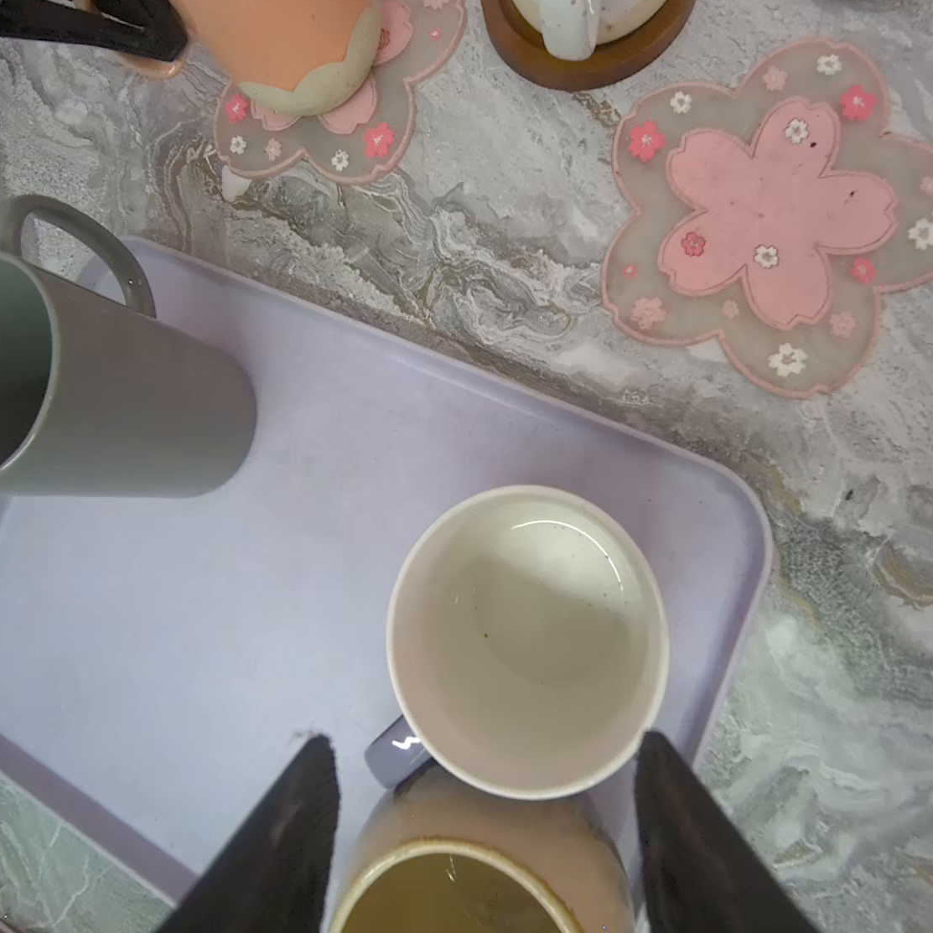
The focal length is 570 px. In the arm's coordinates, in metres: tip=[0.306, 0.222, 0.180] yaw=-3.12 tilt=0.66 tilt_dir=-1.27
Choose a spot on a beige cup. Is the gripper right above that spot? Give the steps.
Beige cup: pixel (446, 909)
Going straight down, the gripper lands at: (550, 630)
Offset right in the image ≈ -0.043 m
Offset up in the image ≈ -0.101 m
Image right, in the arm's axes = (cos(yaw), sin(yaw)) = (cos(-3.12), sin(-3.12)) = (-1.000, -0.022)
Image up, in the arm's axes = (-sin(yaw), cos(yaw)) = (0.022, -1.000)
Move = offset right × image right + offset up × image up = -0.043 × (-1.000, -0.022) + (-0.101) × (0.022, -1.000) = (0.041, 0.102) m
Target = tip + move = (0.306, 0.222) + (0.041, 0.102) = (0.347, 0.324) m
Distance to move = √(0.041² + 0.102²) = 0.110 m
Lined up (within 0.02 m)? 0.110 ≥ 0.02, so no
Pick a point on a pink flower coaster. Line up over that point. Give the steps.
Pink flower coaster: pixel (798, 214)
Going straight down, the gripper lands at: (550, 630)
Offset right in the image ≈ 0.114 m
Offset up in the image ≈ 0.171 m
Image right, in the arm's axes = (cos(yaw), sin(yaw)) = (cos(-3.12), sin(-3.12)) = (-1.000, -0.022)
Image up, in the arm's axes = (-sin(yaw), cos(yaw)) = (0.022, -1.000)
Move = offset right × image right + offset up × image up = 0.114 × (-1.000, -0.022) + 0.171 × (0.022, -1.000) = (-0.110, -0.174) m
Target = tip + move = (0.306, 0.222) + (-0.110, -0.174) = (0.196, 0.048) m
Distance to move = √((-0.110)² + (-0.174)²) = 0.206 m
Already lined up (within 0.02 m)? 0.206 ≥ 0.02, so no
